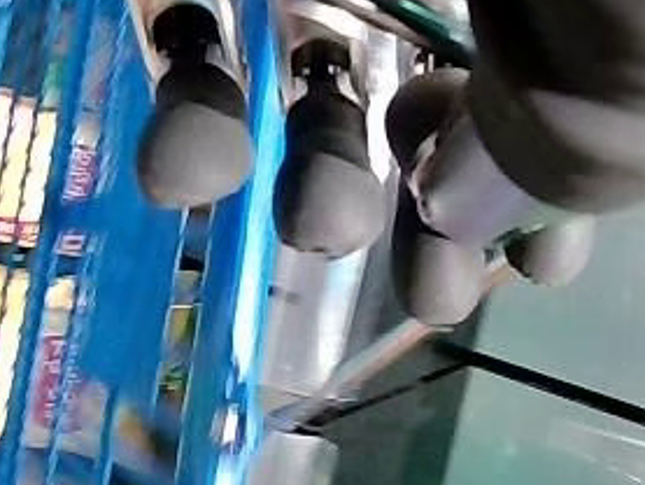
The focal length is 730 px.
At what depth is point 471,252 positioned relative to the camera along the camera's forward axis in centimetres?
12.0

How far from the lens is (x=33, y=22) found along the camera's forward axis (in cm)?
30.7

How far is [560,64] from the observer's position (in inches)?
2.53

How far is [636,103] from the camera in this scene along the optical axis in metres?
0.064

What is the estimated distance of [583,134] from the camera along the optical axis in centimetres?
7.0

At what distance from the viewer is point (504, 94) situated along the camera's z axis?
0.072 meters

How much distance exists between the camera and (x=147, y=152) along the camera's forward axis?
0.114 metres

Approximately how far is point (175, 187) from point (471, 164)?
4.6 centimetres

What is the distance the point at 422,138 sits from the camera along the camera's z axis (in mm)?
123

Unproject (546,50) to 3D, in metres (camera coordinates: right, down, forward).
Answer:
(0.019, -0.017, 0.064)

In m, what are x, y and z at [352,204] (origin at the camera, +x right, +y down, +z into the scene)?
(0.005, -0.006, 0.115)

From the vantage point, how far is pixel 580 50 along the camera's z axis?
62 mm

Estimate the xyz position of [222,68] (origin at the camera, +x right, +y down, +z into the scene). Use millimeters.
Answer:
(-17, -29, 121)
